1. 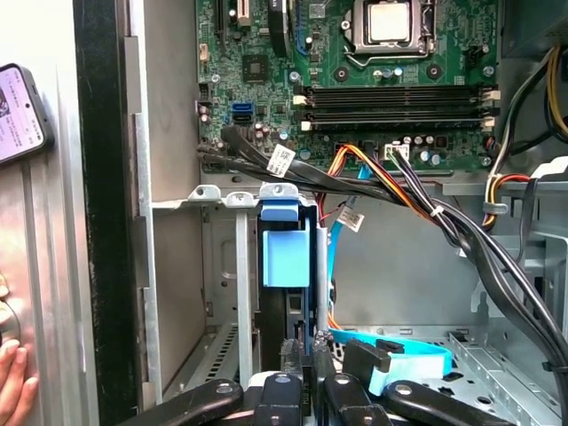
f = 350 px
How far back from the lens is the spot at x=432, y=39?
11.0 in.
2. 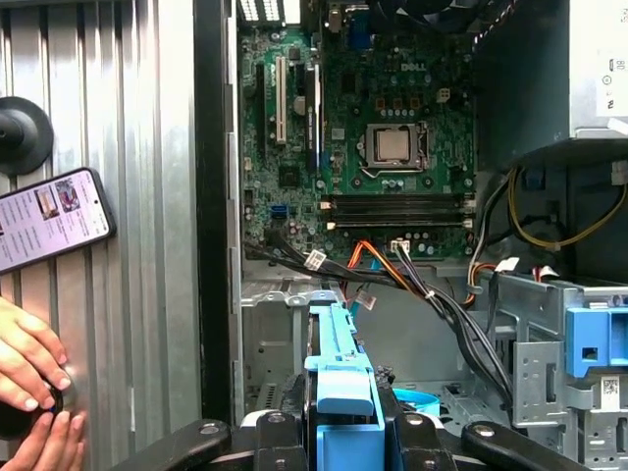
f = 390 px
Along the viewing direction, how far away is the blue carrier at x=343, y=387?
4.8 in.
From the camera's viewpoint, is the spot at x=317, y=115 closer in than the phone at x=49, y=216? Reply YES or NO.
YES.
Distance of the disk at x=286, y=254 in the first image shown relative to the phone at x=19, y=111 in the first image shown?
11.9 in.
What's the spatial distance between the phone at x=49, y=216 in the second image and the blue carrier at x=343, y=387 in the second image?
16.3 in.
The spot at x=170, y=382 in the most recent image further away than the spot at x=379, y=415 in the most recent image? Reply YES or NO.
YES.
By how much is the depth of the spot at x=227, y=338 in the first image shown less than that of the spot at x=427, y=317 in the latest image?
6.0 in.
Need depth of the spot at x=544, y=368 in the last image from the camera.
10.6 in.
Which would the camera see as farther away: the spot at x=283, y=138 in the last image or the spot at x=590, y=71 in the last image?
The spot at x=283, y=138 in the last image.
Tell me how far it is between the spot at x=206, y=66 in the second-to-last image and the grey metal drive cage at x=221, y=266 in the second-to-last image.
6.9 in.
